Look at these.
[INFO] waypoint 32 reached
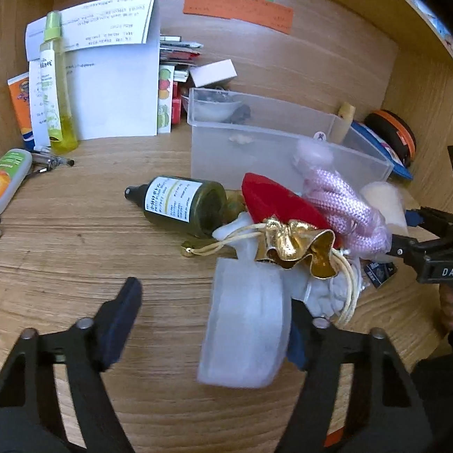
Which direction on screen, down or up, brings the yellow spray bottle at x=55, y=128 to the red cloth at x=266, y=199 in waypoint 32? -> Down.
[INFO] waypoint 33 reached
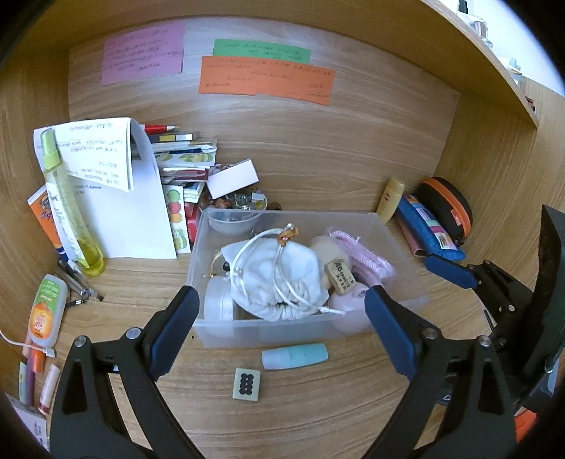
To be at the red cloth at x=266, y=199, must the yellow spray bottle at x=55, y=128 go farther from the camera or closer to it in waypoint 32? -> Closer.
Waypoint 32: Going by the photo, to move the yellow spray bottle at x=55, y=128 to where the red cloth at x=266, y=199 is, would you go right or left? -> Right.
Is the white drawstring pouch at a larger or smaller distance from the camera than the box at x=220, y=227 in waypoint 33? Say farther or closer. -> Closer.
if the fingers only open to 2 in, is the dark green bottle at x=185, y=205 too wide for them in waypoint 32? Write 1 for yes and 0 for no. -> 0
